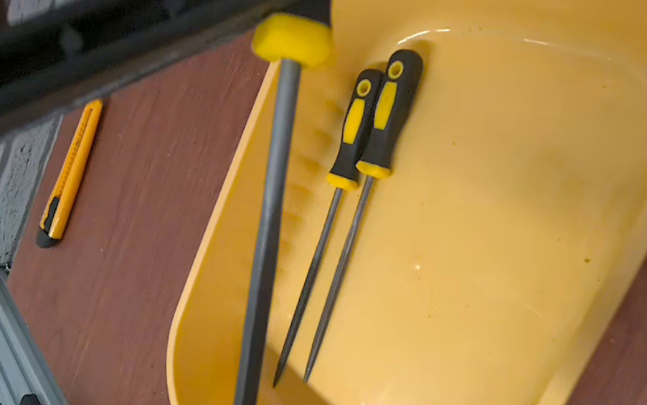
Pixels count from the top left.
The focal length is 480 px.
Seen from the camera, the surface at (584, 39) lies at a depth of 22.3 cm.
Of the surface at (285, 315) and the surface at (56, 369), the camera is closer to the surface at (285, 315).
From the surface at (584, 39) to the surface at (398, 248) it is 11.3 cm.
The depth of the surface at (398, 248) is 25.2 cm.
